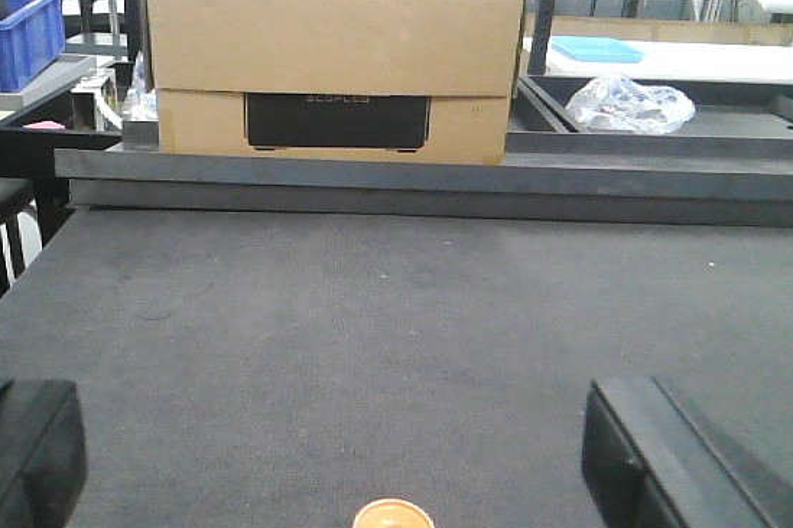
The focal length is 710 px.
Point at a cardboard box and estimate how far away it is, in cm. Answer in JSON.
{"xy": [351, 65], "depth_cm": 86.3}
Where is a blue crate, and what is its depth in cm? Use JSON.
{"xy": [7, 51], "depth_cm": 136.2}
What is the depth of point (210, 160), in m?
0.880
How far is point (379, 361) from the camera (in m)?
0.642
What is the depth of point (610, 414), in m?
0.096
